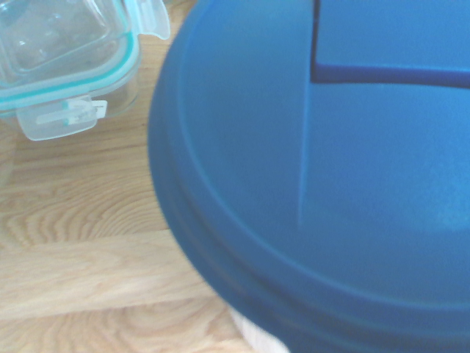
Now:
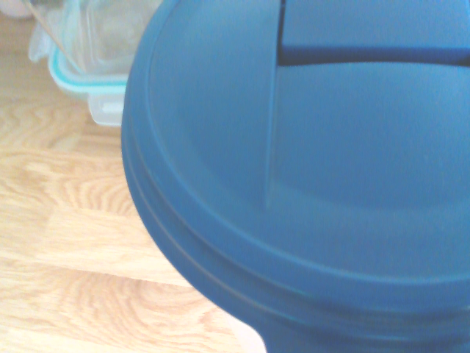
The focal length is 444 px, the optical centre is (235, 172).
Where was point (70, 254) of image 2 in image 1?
[33, 300]
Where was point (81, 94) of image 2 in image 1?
[8, 111]
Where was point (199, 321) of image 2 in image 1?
[206, 333]
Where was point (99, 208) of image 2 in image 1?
[56, 240]
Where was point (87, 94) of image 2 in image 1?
[14, 109]
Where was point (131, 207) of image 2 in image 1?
[93, 229]
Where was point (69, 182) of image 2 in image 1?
[12, 219]
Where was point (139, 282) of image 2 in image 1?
[125, 309]
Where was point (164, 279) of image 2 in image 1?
[154, 297]
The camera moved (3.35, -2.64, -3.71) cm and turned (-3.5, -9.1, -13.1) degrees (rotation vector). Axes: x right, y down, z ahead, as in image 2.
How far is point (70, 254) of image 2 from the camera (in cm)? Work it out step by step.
Same point in image 1: (33, 300)
Lens distortion: small
Corrected for the turn = (33, 300) rotated by (3.5, 9.1, 13.1) degrees = (96, 227)
Parallax in y = 227 - 254 = -27 px
Pixels from centre = 227 - 172 = 55 px
Depth = (focal length * move down - pixels from centre * move ahead) / parallax = (444 * (-2.64) - 55 * (-3.71)) / (-27) = (-1172.16 - (-204.05)) / (-27) = -968.11 / (-27) = 35.9 cm
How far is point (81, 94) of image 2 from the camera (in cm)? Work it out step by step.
Same point in image 1: (8, 111)
Lens distortion: small
Corrected for the turn = (8, 111) rotated by (3.5, 9.1, 13.1) degrees = (109, 48)
Parallax in y = 48 - 94 = -46 px
Pixels from centre = 48 - 172 = -124 px
Depth = (focal length * move down - pixels from centre * move ahead) / parallax = (444 * (-2.64) - (-124) * (-3.71)) / (-46) = (-1172.16 - 460.04) / (-46) = -1632.2 / (-46) = 35.5 cm
